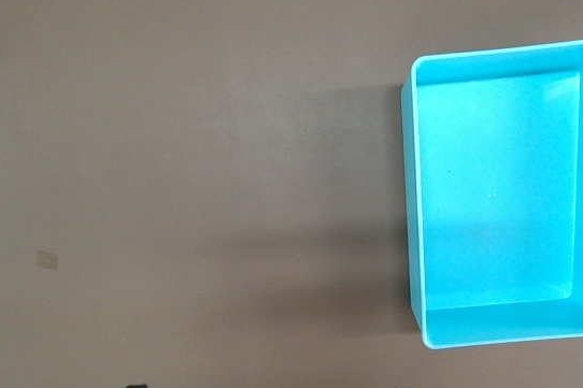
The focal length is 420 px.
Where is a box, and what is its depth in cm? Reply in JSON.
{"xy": [523, 135], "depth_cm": 52.8}
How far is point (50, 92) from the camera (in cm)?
53.1
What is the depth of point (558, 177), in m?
0.537
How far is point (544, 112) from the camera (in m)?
0.522
